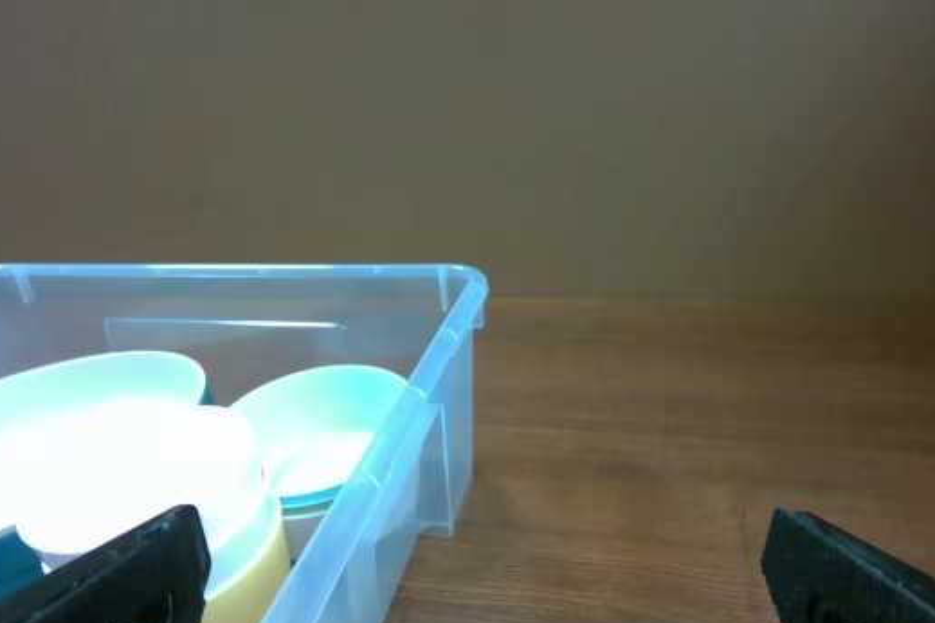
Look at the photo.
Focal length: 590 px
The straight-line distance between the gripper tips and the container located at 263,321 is 33.6 centimetres.
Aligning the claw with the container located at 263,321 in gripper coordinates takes 16.0 centimetres left and 9.0 centimetres down.
